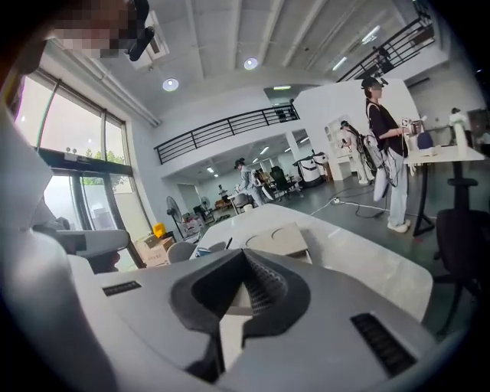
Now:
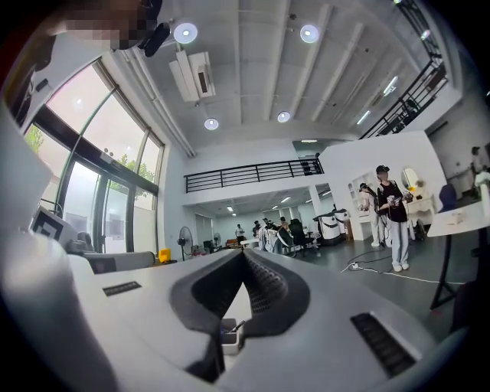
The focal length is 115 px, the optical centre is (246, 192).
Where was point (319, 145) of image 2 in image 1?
[293, 91]
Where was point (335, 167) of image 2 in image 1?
[311, 111]
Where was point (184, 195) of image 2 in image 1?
[159, 167]
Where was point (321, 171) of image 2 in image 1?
[297, 117]
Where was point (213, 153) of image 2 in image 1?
[179, 115]
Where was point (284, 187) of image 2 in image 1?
[260, 137]
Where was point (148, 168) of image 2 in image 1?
[115, 154]
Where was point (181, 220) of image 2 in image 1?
[164, 193]
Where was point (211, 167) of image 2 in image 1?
[180, 130]
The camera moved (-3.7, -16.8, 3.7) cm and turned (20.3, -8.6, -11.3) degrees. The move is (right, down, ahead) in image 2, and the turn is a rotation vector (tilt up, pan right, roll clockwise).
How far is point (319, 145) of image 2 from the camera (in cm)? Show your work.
Match in image 1: (293, 91)
Lens distortion: too large to triangulate
Estimated depth ≈ 641.5 cm
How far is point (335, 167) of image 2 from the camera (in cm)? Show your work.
Match in image 1: (311, 111)
Lens distortion: too large to triangulate
Estimated depth ≈ 371.4 cm
